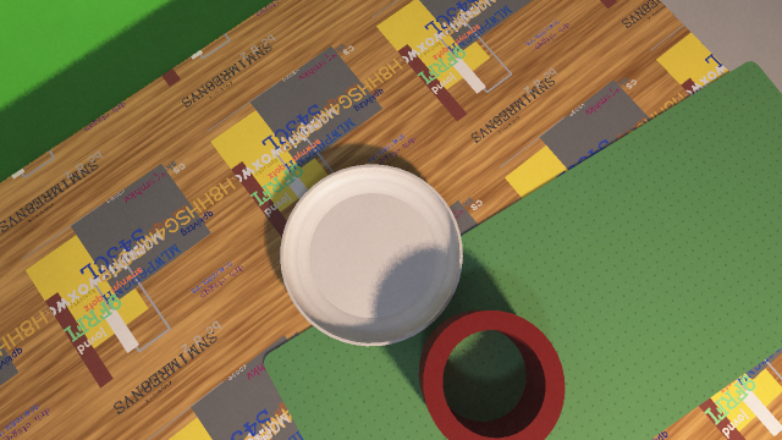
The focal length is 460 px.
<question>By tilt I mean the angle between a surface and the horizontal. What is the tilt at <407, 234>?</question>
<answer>0°</answer>
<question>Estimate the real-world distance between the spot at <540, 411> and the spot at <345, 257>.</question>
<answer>194 mm</answer>
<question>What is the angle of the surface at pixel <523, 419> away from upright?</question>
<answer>0°</answer>
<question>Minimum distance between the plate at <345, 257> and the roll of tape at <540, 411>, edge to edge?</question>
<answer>7 mm</answer>
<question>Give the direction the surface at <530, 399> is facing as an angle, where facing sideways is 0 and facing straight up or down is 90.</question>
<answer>0°</answer>
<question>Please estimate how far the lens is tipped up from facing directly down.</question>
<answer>11°</answer>
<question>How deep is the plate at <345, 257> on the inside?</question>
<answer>15 mm</answer>
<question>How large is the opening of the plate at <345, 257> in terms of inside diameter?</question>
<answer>148 mm</answer>
